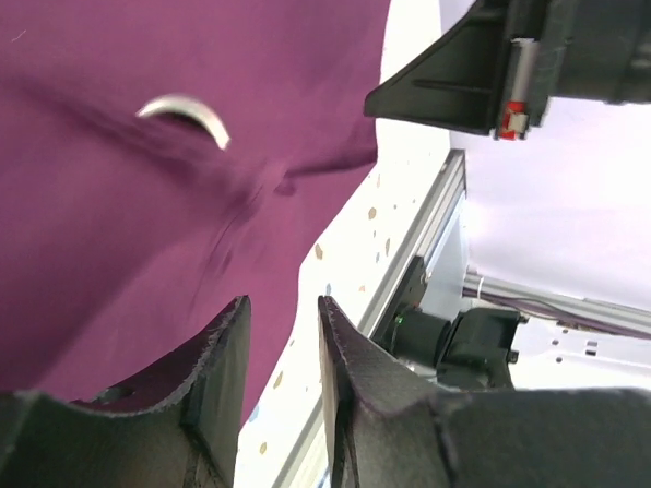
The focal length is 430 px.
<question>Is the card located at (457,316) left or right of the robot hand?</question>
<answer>Can't see any card</answer>
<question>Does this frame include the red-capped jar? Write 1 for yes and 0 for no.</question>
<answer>0</answer>
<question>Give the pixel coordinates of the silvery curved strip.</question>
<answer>(189,105)</answer>
